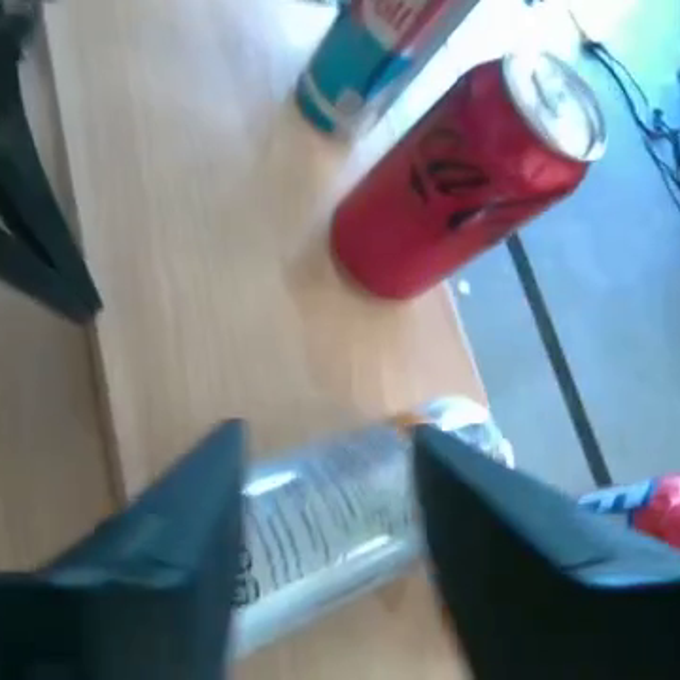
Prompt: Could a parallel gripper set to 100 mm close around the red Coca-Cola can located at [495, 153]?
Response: yep

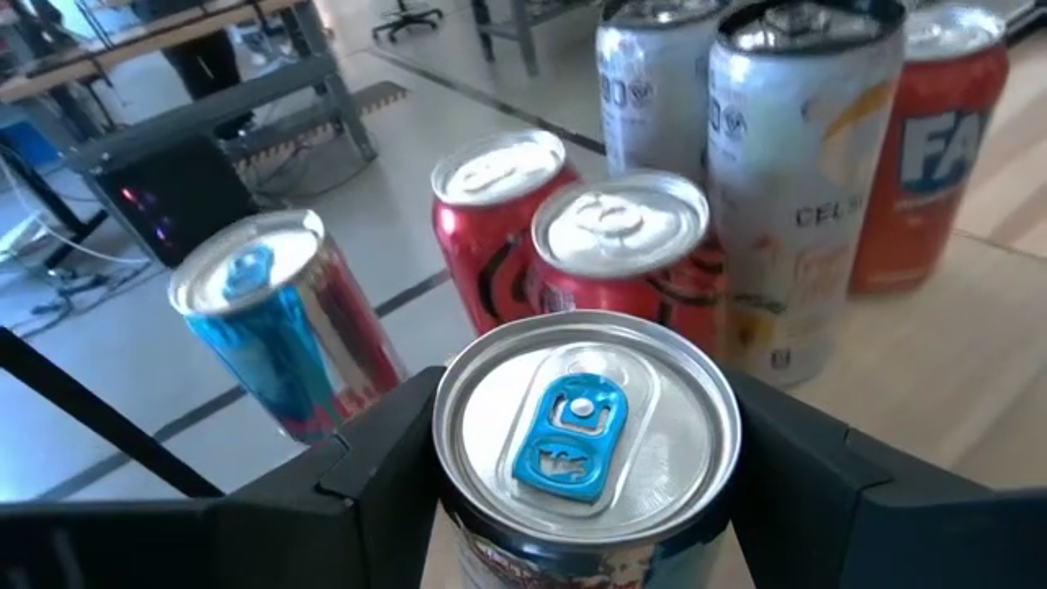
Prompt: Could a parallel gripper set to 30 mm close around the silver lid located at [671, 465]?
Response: nope

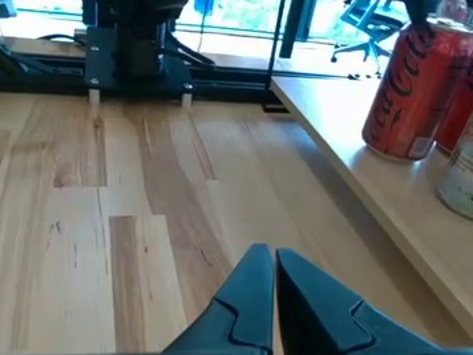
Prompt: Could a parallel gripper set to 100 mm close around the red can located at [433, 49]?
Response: yep

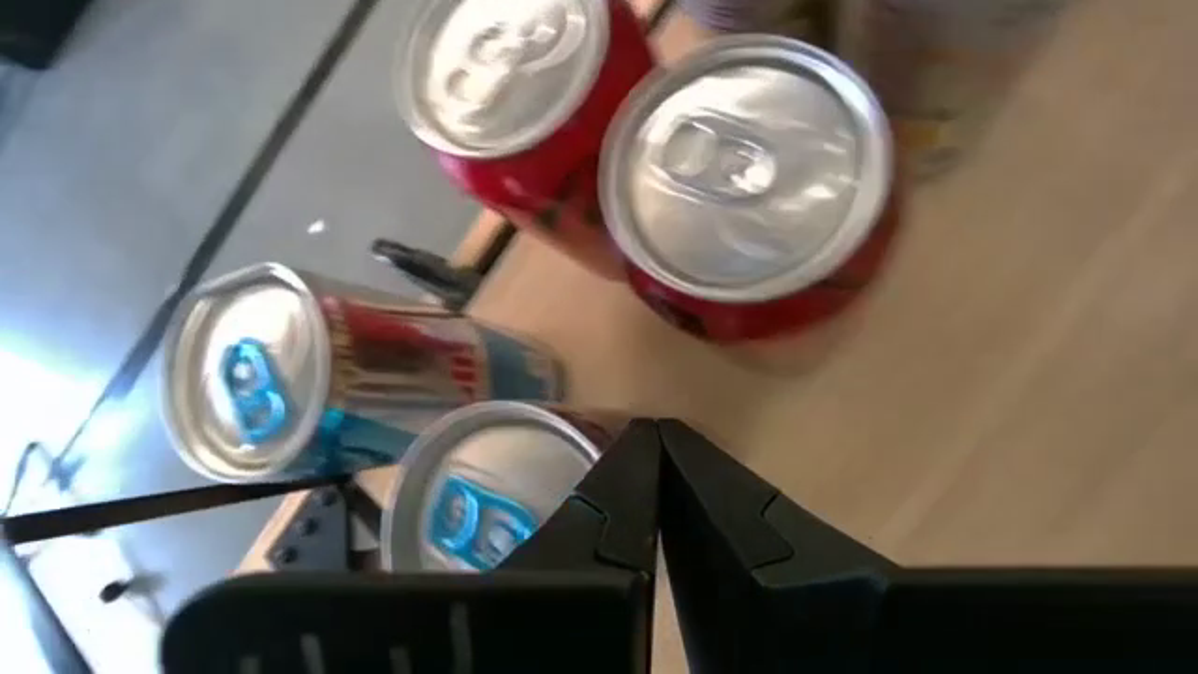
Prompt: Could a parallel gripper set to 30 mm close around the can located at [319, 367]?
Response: nope

